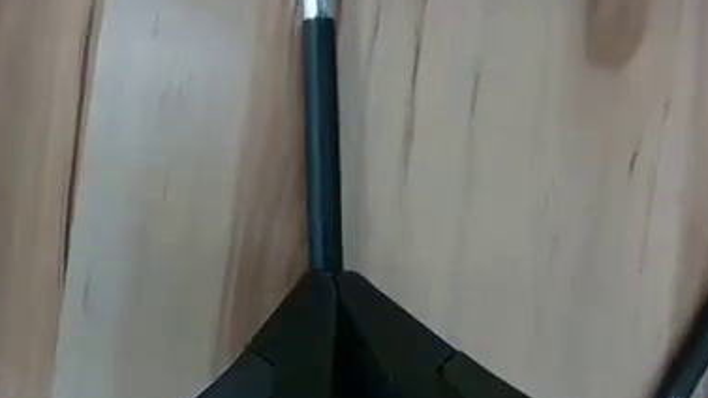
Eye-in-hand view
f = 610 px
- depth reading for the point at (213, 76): 10.8 centimeters
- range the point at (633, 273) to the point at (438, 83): 6.3 centimeters
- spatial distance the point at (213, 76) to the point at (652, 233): 10.4 centimeters
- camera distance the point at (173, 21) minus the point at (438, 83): -2.0 centimeters
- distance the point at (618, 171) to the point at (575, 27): 3.3 centimeters
